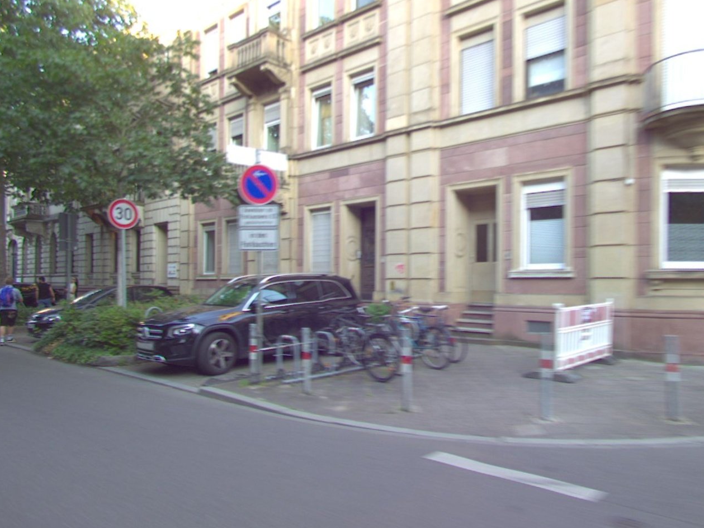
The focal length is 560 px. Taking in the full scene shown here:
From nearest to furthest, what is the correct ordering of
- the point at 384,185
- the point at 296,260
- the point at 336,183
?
the point at 384,185
the point at 336,183
the point at 296,260

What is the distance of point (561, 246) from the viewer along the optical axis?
11.3 m

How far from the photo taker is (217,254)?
66.5ft

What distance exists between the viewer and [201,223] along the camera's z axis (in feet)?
69.2

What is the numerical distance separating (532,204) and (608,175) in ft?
5.82

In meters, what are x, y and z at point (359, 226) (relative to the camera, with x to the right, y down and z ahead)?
(0.26, -1.04, 16.06)

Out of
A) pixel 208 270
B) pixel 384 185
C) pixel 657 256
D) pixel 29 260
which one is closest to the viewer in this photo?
pixel 657 256

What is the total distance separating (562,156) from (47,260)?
30948mm

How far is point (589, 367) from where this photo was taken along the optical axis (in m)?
8.99

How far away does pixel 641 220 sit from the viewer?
992cm

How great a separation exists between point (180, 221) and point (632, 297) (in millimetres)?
16966

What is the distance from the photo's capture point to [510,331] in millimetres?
11672

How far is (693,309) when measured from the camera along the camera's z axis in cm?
946

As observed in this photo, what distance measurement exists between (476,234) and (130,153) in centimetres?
773

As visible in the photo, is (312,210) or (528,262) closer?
(528,262)

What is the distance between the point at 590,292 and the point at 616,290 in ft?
1.71

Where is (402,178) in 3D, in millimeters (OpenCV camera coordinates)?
(1289, -2076, 13931)

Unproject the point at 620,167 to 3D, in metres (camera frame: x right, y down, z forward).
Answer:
(4.99, -1.74, 10.09)

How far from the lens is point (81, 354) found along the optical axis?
36.9 ft

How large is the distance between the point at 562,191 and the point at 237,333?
6.97 metres

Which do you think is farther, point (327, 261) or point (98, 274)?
point (98, 274)

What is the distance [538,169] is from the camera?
11.4 meters

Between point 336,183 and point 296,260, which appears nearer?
point 336,183
